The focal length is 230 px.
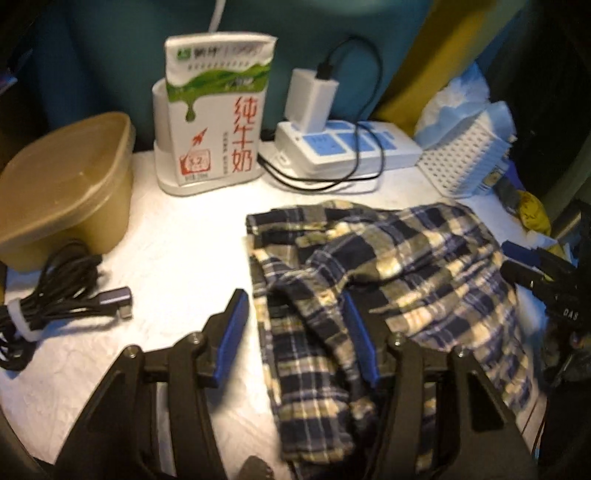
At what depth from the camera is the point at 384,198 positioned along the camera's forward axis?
210mm

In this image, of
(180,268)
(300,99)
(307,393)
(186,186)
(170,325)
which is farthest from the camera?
(300,99)

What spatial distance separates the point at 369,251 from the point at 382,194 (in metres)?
0.11

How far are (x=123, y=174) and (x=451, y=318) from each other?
0.22 metres

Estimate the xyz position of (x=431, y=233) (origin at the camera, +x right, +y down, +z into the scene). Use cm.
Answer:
(10.2, -0.5, 14.4)

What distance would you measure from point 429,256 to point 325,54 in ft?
0.59

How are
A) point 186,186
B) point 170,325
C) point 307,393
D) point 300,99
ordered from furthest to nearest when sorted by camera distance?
point 300,99 → point 186,186 → point 170,325 → point 307,393

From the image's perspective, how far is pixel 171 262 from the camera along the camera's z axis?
0.430 feet

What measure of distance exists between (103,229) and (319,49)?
208 millimetres

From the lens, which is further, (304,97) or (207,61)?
(304,97)

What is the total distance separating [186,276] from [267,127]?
162 millimetres

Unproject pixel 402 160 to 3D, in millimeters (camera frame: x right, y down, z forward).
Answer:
(132, -95, 236)

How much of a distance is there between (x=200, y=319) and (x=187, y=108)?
123 mm

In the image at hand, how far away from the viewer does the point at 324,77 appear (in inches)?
6.31

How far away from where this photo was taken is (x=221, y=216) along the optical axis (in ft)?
0.52

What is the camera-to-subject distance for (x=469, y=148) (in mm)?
186

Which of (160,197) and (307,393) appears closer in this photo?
(307,393)

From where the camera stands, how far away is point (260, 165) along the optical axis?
0.18 metres

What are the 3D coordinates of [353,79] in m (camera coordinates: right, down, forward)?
(0.061, -0.155, 0.175)

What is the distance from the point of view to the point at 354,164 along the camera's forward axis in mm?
198

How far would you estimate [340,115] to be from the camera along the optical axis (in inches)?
8.78

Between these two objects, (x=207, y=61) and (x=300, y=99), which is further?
(x=300, y=99)

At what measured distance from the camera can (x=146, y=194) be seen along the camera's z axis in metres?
0.15
